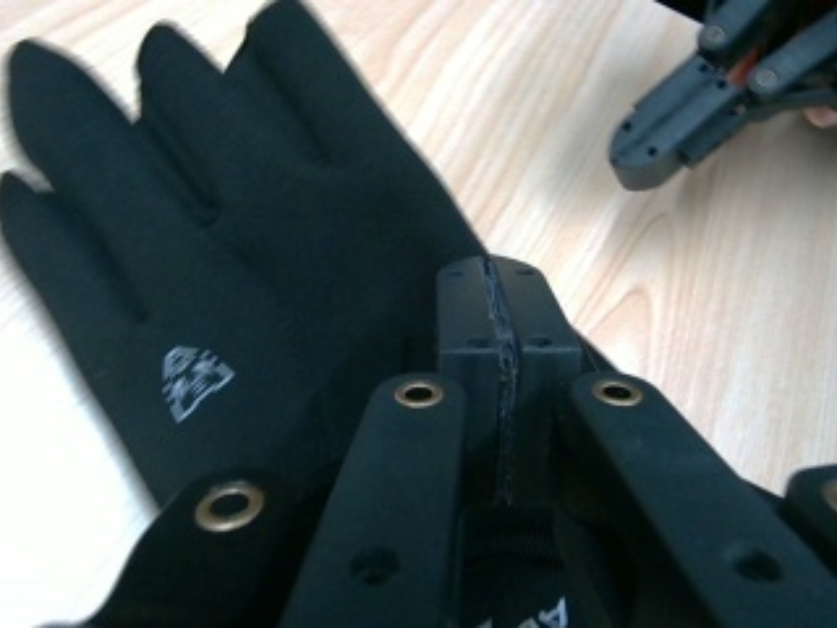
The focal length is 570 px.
distance the small pale patterned logo @ x=197, y=380 and the glove @ x=215, y=299 -> 1.0 inches
The small pale patterned logo @ x=197, y=380 — how wide is it in reality? -> 0.6 inches
how far away is the small pale patterned logo @ x=197, y=380 from the camera in this shot -> 5.4 inches
